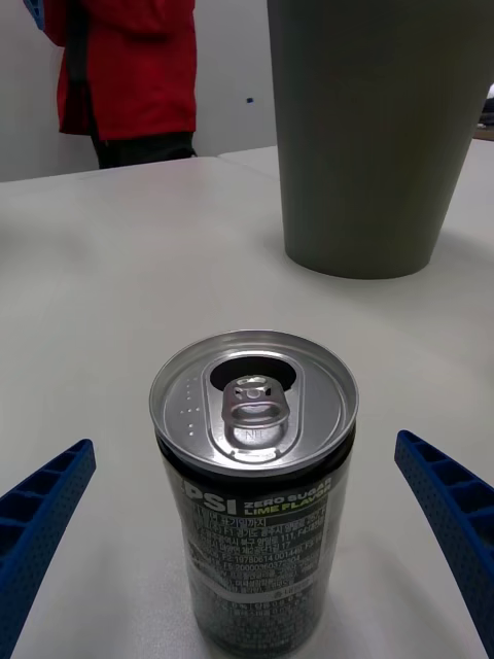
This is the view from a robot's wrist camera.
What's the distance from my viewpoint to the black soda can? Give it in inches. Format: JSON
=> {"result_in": 3.7}
